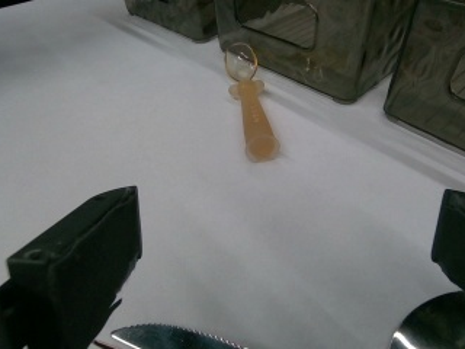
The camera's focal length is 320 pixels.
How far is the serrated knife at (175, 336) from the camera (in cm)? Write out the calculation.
Physical size ≈ 4.3 cm
Edges: (112, 336), (218, 336)
Apparent size = 218 - 112 = 106 px
Depth = focal length × physical size / apparent size = 320 × 4.3 / 106 = 13.0 cm
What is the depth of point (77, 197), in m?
0.187
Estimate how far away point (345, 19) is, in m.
0.195
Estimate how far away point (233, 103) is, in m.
0.240
